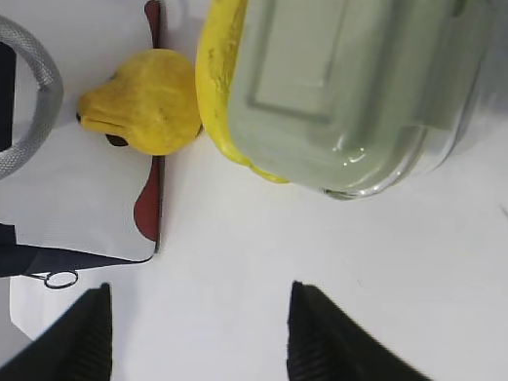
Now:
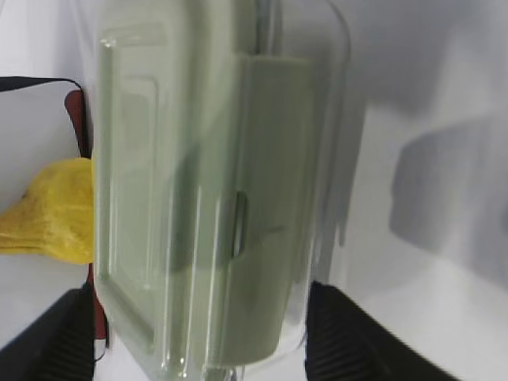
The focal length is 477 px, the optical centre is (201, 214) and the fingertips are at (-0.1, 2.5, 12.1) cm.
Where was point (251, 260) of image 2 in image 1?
[460, 28]
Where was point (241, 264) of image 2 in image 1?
[456, 25]
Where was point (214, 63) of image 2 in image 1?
out of view
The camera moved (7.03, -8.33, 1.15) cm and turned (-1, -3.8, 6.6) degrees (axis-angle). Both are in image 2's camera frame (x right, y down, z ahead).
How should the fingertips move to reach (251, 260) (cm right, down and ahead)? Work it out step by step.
Same point in image 1: (460, 28)
Lens distortion: small
With the camera's turn undone = (460, 28) rotated by (1, 3.8, -6.6) degrees = (480, -21)
Shift in y = -21 - 260 = -281 px
Pixels from centre = -21 - 214 = -235 px
Depth = (focal length · move down - pixels from centre · move ahead) / shift = (477 · (-8.33) - (-235) · 1.15) / (-281) = (-3973.41 - (-270.25)) / (-281) = -3703.16 / (-281) = 13.2 cm
Right of the camera = (x - centre x) · depth / focal length = (251 - 201) · 13.2 / 477 = 1.4 cm
Down from the camera = (y - centre y) · depth / focal length = (260 - 214) · 13.2 / 477 = 1.3 cm
From the fingertips = (right, down, depth) - fingertips = (1.4, 1.3, 13.2) - (-0.1, 2.5, 12.1) = (1.5, -1.2, 1.1) cm
Between the fingers? maybe
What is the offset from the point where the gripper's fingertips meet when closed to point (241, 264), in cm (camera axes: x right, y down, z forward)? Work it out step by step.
Same point in image 1: (456, 25)
Lens distortion: small
With the camera's turn undone = (456, 25) rotated by (1, 3.8, -6.6) degrees = (475, -23)
Shift in y = -23 - 264 = -287 px
Pixels from centre = -23 - 214 = -237 px
Depth = (focal length · move down - pixels from centre · move ahead) / shift = (477 · (-8.33) - (-237) · 1.15) / (-287) = (-3973.41 - (-272.55)) / (-287) = -3700.86 / (-287) = 12.9 cm
Right of the camera = (x - centre x) · depth / focal length = (241 - 201) · 12.9 / 477 = 1.1 cm
Down from the camera = (y - centre y) · depth / focal length = (264 - 214) · 12.9 / 477 = 1.4 cm
From the fingertips = (right, down, depth) - fingertips = (1.1, 1.4, 12.9) - (-0.1, 2.5, 12.1) = (1.2, -1.1, 0.8) cm
Between the fingers? maybe
